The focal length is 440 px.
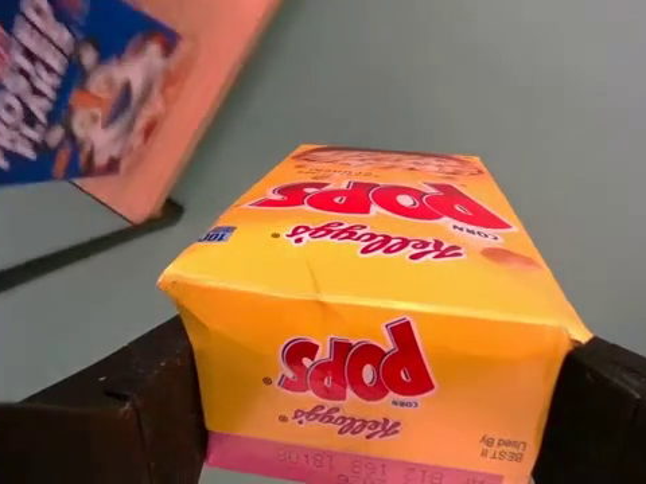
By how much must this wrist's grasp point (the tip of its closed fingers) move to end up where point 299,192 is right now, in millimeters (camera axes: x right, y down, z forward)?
(-17, -32, 5)

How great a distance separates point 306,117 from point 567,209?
15.7 cm

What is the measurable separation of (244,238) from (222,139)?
187mm

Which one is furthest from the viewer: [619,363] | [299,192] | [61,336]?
[61,336]

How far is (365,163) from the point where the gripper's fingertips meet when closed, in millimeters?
61

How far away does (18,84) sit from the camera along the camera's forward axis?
13.7 cm

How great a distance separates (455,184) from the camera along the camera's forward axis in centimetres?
13.1

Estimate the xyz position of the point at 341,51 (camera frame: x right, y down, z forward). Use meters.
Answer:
(0.010, -0.106, 0.241)

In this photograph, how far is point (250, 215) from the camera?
0.099 meters

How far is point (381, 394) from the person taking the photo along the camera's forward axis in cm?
7.2

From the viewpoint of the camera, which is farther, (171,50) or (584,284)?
(584,284)

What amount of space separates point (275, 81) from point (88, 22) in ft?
0.378

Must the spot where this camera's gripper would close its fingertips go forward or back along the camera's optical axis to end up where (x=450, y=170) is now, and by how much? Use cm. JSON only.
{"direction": "forward", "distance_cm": 3.9}

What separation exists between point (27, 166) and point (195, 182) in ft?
0.371

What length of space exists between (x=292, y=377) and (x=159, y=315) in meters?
0.237

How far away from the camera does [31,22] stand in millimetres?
129

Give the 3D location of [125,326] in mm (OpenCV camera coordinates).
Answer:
(-132, 56, 290)

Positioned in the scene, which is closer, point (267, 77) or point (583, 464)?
point (583, 464)

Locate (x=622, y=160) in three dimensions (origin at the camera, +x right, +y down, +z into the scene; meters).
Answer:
(0.163, -0.044, 0.233)

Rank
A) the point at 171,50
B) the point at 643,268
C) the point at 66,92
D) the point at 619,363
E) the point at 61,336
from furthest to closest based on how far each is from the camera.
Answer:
the point at 61,336 > the point at 643,268 > the point at 171,50 > the point at 66,92 > the point at 619,363

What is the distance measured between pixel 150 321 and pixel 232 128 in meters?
0.138

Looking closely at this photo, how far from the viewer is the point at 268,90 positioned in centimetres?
25.0

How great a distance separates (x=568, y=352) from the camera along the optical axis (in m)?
0.070

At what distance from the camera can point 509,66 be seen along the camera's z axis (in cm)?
23.1

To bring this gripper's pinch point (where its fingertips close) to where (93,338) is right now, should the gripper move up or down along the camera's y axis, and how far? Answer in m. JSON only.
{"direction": "down", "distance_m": 0.047}

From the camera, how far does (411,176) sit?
0.440 ft

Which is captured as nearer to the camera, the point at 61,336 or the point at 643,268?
the point at 643,268
